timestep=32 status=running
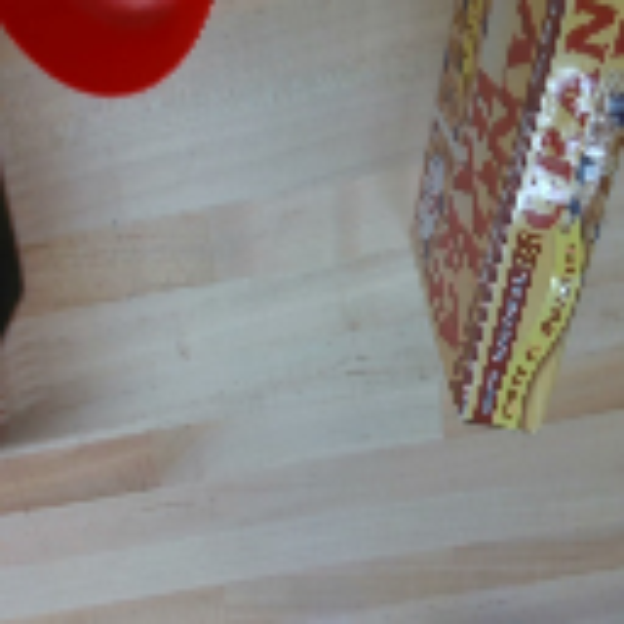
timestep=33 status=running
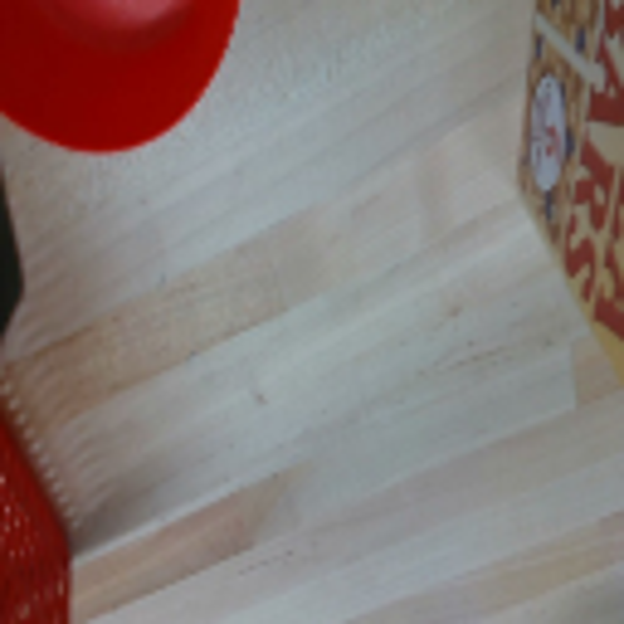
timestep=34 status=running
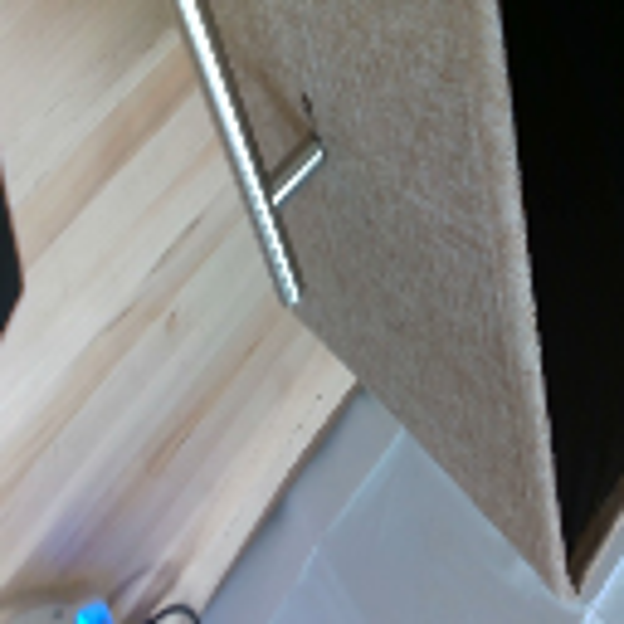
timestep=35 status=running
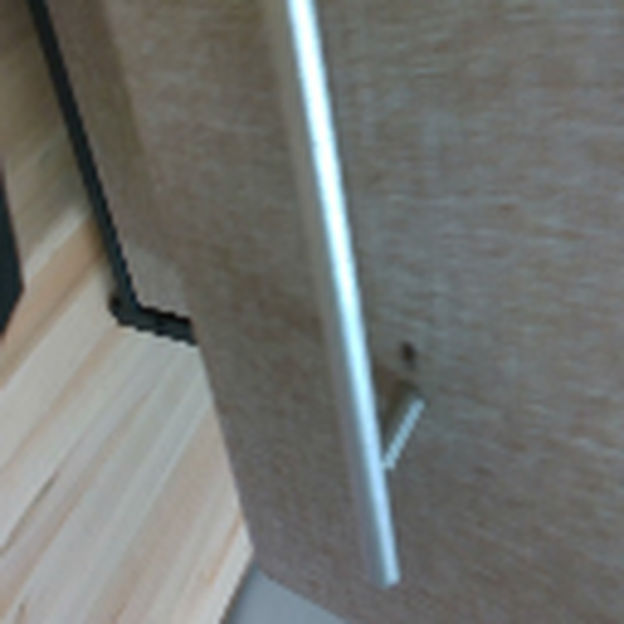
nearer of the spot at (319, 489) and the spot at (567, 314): The spot at (567, 314).
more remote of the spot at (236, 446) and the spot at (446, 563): The spot at (236, 446).
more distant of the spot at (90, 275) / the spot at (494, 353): The spot at (90, 275).
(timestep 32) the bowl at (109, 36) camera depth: 10.9 inches.
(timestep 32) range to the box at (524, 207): 9.4 inches.
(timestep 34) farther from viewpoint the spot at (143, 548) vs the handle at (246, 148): The spot at (143, 548).
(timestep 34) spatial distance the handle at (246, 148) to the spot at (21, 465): 15.6 inches.
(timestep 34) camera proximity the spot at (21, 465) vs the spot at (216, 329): The spot at (21, 465).
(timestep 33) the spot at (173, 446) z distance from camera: 12.8 inches.
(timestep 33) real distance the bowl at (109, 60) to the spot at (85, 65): 0.3 inches.
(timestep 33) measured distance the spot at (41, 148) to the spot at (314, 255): 4.9 inches.
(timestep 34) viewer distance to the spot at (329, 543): 26.4 inches.
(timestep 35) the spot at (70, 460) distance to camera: 17.6 inches.
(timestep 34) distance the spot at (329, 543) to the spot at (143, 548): 7.8 inches.
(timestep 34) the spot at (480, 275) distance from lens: 7.1 inches.
